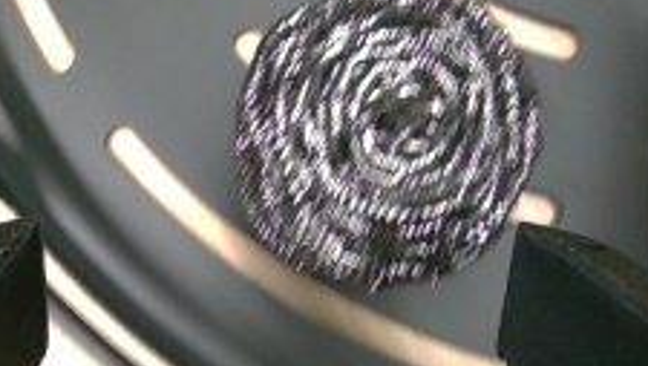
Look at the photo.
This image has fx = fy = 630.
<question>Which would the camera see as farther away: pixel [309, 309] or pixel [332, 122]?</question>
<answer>pixel [309, 309]</answer>
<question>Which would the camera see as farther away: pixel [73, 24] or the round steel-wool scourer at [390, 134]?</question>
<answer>pixel [73, 24]</answer>
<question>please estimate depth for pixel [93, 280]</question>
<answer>about 15.0 cm</answer>
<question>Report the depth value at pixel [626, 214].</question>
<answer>about 15.9 cm</answer>
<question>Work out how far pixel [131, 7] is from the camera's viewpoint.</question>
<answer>about 15.7 cm</answer>
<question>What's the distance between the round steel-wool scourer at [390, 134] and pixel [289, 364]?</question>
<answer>about 6.4 cm</answer>
